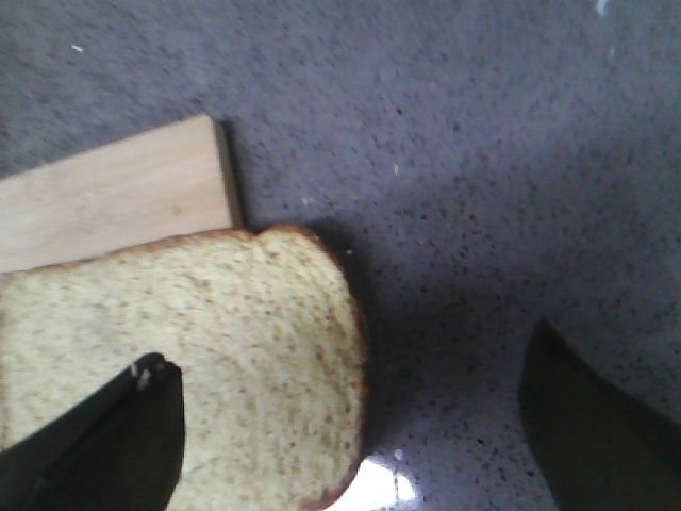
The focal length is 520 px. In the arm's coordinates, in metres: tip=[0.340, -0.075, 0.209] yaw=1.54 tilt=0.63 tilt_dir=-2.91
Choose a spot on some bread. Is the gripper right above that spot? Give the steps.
Bread: at (251, 313)
Spot straight below the gripper: (396, 381)
Offset right in the image ≈ -0.051 m
Offset up in the image ≈ 0.025 m
Image right, in the arm's axes = (cos(yaw), sin(yaw)) = (cos(1.54), sin(1.54)) = (0.031, 1.000)
Image up, in the arm's axes = (-sin(yaw), cos(yaw)) = (-1.000, 0.031)
Move = offset right × image right + offset up × image up = -0.051 × (0.031, 1.000) + 0.025 × (-1.000, 0.031) = (-0.027, -0.050) m
New position = tip + move = (0.340, -0.075) + (-0.027, -0.050) = (0.313, -0.125) m
Distance to move = √((-0.027)² + (-0.050)²) = 0.057 m
Lined up (within 0.02 m)? 0.057 ≥ 0.02, so no
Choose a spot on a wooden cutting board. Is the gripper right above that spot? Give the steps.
Wooden cutting board: at (160, 183)
Spot straight below the gripper: (396, 381)
Offset right in the image ≈ -0.100 m
Offset up in the image ≈ 0.087 m
Image right, in the arm's axes = (cos(yaw), sin(yaw)) = (cos(1.54), sin(1.54)) = (0.031, 1.000)
Image up, in the arm's axes = (-sin(yaw), cos(yaw)) = (-1.000, 0.031)
Move = offset right × image right + offset up × image up = -0.100 × (0.031, 1.000) + 0.087 × (-1.000, 0.031) = (-0.090, -0.097) m
New position = tip + move = (0.340, -0.075) + (-0.090, -0.097) = (0.250, -0.172) m
Distance to move = √((-0.090)² + (-0.097)²) = 0.132 m
Lined up (within 0.02 m)? 0.132 ≥ 0.02, so no
